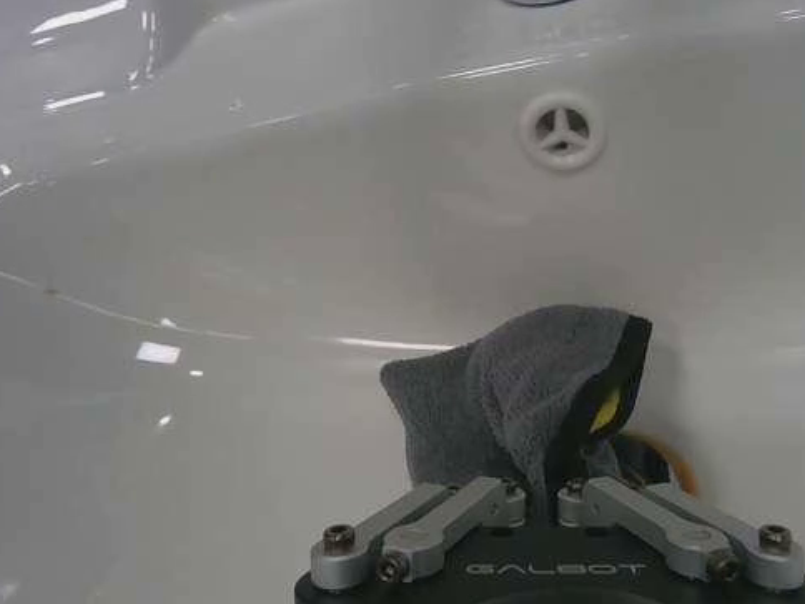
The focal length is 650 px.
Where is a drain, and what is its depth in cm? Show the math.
Pixel: (563, 128)
Opposite edges: (519, 131), (604, 131)
Size in the image = 604 - 519 = 85 px
Actual size: about 2.9 cm
Distance from the camera = focal length * actual size / size in the image = 650 * 2.9 / 85 = 22.2 cm
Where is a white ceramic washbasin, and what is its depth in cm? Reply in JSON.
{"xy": [306, 203], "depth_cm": 25.3}
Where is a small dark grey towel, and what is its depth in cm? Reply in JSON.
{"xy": [533, 420], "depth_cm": 17.7}
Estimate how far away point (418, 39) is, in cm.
24.0
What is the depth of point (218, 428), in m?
0.292
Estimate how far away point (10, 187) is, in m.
0.257
